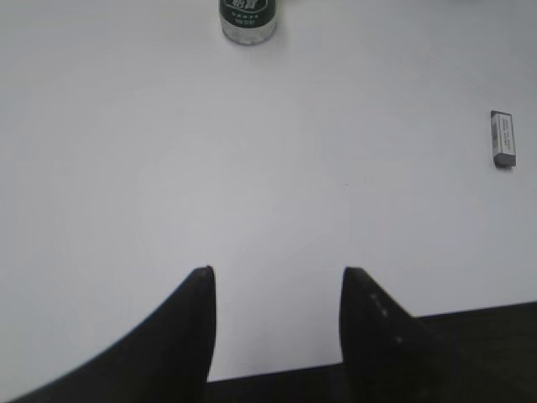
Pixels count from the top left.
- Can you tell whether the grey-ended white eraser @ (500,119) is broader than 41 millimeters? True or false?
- False
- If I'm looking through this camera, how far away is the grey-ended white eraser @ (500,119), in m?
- 0.392 meters
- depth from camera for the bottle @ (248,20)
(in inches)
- 15.9 inches
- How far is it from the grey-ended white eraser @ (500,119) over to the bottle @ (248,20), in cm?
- 25.7 centimeters
